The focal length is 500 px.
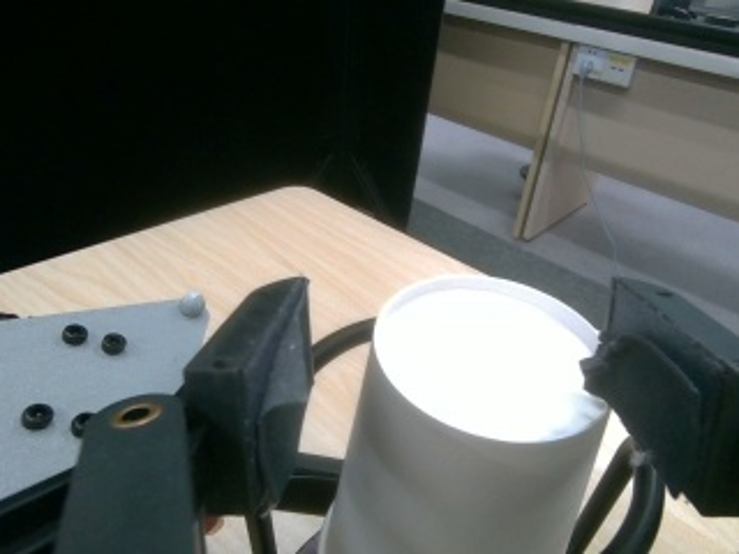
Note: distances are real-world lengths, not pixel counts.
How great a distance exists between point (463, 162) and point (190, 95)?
62.32 inches

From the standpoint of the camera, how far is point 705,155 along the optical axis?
129.7cm

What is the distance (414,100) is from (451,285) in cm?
125.8

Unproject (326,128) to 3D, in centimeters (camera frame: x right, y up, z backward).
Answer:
(-11.4, 40.9, -139.2)

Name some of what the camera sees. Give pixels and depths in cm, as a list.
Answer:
- top cup [476,372]: 11.1 cm

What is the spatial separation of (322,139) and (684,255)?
1.423 m

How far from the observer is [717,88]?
4.003 ft

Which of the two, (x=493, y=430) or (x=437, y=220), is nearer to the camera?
(x=493, y=430)

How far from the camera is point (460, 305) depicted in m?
0.132

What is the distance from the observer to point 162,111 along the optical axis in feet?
3.294

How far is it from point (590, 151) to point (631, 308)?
163.7cm

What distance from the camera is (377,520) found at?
4.65 inches

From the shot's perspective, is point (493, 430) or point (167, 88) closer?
point (493, 430)

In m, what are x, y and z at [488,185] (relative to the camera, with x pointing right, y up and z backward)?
(0.528, 0.403, -2.184)

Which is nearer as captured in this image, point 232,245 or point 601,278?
point 232,245

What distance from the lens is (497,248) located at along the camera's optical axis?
177.5 cm

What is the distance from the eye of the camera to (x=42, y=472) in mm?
91

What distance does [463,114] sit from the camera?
1819mm
